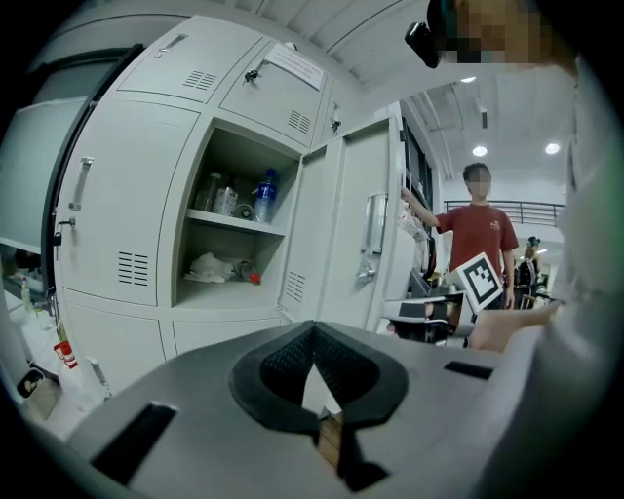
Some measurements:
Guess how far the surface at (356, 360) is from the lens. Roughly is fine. 6 cm.
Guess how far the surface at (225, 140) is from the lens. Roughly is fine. 31 cm.
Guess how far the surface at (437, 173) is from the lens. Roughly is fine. 467 cm.
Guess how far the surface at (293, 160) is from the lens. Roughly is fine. 43 cm.
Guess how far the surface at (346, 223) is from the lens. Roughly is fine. 28 cm.
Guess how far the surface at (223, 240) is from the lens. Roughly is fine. 59 cm.
